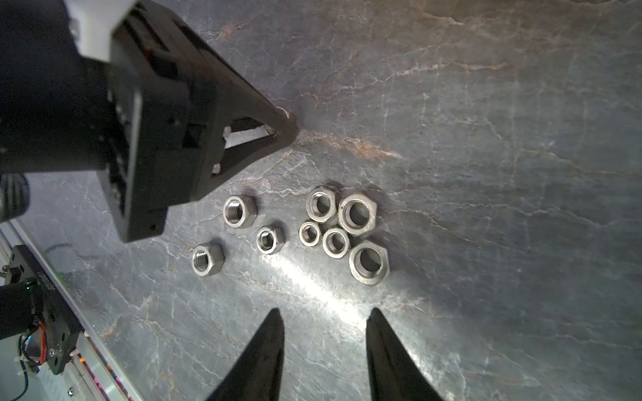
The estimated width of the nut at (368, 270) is 2.3 centimeters.
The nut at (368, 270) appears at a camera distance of 14.2 centimeters.
